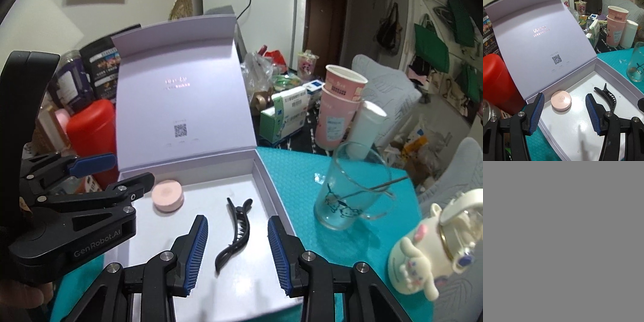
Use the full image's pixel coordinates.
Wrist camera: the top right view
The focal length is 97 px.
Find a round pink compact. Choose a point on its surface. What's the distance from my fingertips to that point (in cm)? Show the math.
Where the fingertips would meet: at (563, 95), depth ≈ 13.1 cm
Round pink compact: at (561, 102), depth ≈ 22.0 cm
Ahead = object depth − fingertip depth = 22.0 − 13.1 = 8.9 cm
Right of the fingertips ≈ -0.6 cm
Down from the fingertips ≈ 4.4 cm
Total distance = √(ahead² + right² + down²) = √(8.9² + (-0.6)² + 4.4²) = 9.9 cm
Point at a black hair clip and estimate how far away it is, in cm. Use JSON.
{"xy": [609, 97], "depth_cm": 21.9}
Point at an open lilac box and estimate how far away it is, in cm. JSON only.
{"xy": [629, 86], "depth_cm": 20.2}
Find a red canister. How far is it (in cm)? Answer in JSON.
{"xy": [491, 80], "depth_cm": 14.5}
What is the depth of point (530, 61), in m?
0.207
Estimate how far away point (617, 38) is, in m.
0.355
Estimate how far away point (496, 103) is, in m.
0.165
